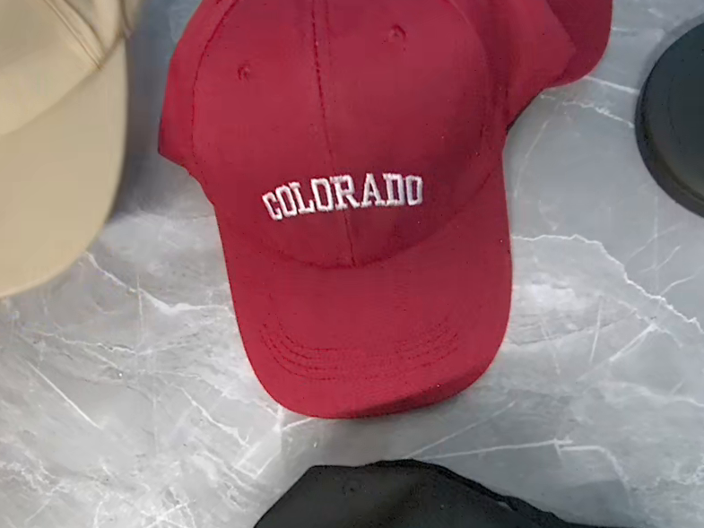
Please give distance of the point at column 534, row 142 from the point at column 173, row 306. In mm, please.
235 mm
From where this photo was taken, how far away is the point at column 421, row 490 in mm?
234 mm
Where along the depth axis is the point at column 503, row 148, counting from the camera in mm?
362 mm
